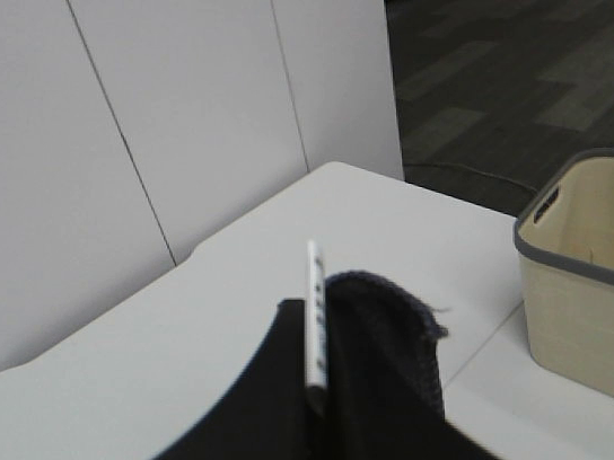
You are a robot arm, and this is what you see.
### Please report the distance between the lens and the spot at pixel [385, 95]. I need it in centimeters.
151.0 centimeters.

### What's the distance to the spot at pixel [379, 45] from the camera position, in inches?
56.0 inches.

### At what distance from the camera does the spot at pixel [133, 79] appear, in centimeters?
94.9 centimeters.

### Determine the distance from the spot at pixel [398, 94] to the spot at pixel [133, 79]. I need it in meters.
2.731 meters.

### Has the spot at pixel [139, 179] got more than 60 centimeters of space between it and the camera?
Yes.

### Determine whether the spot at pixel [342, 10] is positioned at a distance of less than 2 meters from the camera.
Yes.

